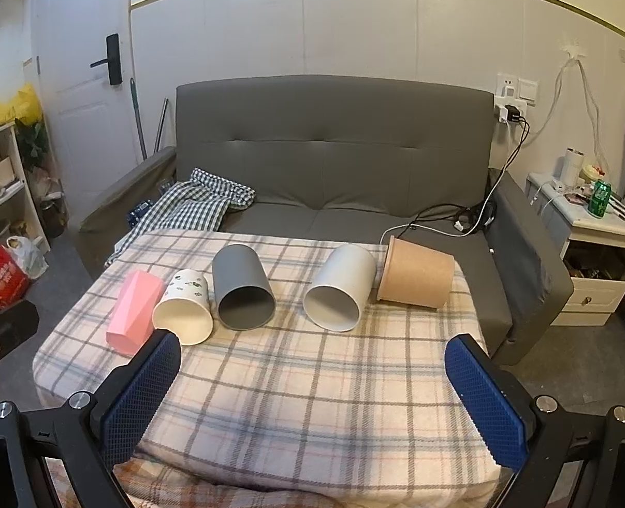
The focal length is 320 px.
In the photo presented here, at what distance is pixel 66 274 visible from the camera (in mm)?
1286

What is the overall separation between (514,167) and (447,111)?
39.3 cm

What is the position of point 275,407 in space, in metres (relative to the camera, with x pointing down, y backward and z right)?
(0.155, -0.295, -0.037)

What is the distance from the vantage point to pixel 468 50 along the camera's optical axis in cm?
82.8

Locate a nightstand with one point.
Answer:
(594, 251)

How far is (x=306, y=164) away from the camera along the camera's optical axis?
1.050 metres

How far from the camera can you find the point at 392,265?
1.227 ft

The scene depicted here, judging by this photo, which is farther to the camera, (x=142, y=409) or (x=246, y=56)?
(x=246, y=56)

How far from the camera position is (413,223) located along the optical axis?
988 millimetres

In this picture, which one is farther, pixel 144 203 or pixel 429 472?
pixel 144 203

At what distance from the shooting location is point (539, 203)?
36.01 inches

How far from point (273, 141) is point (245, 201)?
0.228 meters

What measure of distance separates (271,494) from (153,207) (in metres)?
0.948

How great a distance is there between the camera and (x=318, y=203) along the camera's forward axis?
1.095 metres

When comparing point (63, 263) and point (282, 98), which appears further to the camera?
point (63, 263)

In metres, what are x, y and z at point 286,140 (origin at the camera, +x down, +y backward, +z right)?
(-0.383, -1.033, -0.088)

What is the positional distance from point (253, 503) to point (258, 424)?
0.271 ft

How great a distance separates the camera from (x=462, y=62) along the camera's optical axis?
2.821 feet
